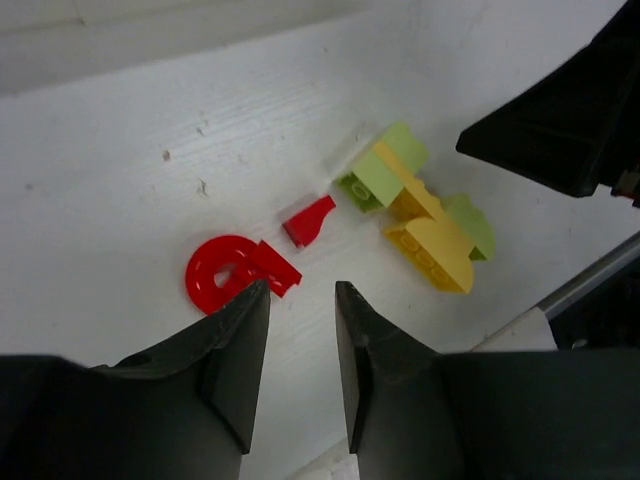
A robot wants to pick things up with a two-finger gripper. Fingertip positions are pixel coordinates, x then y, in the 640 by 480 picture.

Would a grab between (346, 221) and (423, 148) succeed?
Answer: Yes

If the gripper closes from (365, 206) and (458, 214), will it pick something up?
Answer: No

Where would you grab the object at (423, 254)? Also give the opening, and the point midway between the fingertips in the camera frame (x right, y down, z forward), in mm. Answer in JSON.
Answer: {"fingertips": [[382, 250], [444, 174]], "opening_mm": 75, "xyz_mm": [64, -24, 270]}

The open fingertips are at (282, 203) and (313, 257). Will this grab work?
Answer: Yes

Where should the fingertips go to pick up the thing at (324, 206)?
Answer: [[291, 195], [328, 247]]

